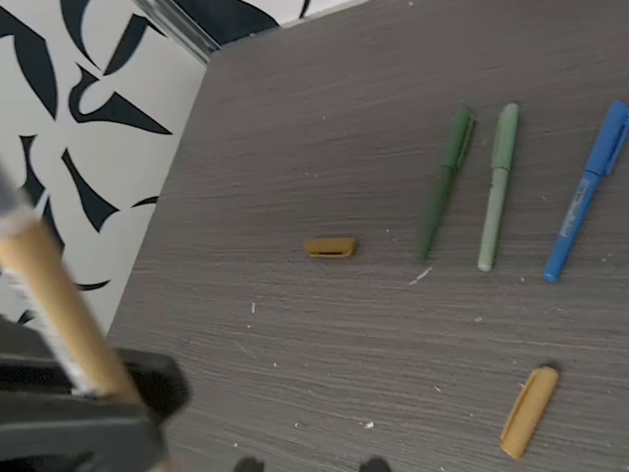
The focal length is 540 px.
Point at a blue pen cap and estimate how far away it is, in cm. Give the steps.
Location: (618, 121)
Endpoints: (596, 174), (626, 104)
Span in the image = √((626 - 596)² + (174 - 104)²) = 76 px
Actual span ≈ 5.6 cm
Distance = focal length × actual span / span in the image = 540 × 5.6 / 76 = 39.8 cm
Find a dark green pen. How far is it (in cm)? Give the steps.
Location: (463, 121)
Endpoints: (421, 259), (468, 109)
Span in the image = √((468 - 421)² + (259 - 109)²) = 157 px
Actual span ≈ 13.4 cm
Distance = focal length × actual span / span in the image = 540 × 13.4 / 157 = 46.1 cm
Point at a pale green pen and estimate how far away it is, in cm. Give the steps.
Location: (511, 111)
Endpoints: (486, 271), (510, 103)
Span in the image = √((510 - 486)² + (271 - 103)²) = 170 px
Actual span ≈ 13.7 cm
Distance = focal length × actual span / span in the image = 540 × 13.7 / 170 = 43.5 cm
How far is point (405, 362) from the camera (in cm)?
42.4
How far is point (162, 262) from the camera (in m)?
0.69
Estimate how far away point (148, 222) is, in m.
0.82
